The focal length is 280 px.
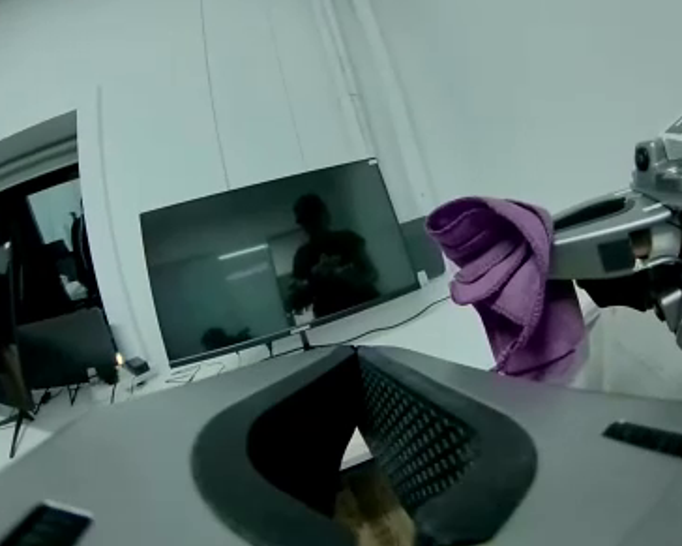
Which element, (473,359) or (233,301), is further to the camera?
(233,301)

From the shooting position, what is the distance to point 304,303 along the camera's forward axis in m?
0.671

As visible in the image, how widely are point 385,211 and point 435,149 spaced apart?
54.4 centimetres

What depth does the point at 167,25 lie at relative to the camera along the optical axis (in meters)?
0.847

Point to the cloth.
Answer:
(510, 280)

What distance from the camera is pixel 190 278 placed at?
633mm

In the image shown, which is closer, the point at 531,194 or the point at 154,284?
the point at 154,284

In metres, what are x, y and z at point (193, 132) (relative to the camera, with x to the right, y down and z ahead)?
(-0.589, -0.521, 0.949)

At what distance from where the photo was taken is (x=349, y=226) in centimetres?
69.7

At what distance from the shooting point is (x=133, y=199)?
36.53 inches

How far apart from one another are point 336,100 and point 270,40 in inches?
16.53

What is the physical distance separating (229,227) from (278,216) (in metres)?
0.120

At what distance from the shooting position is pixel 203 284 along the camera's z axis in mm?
637

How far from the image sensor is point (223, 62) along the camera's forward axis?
3.063 ft

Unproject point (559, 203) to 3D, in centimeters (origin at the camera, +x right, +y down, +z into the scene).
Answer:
(66.9, -18.3, 70.6)

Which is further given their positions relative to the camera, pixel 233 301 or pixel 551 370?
pixel 233 301

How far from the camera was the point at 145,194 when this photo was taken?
0.935 meters

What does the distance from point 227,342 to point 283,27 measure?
4.255 ft
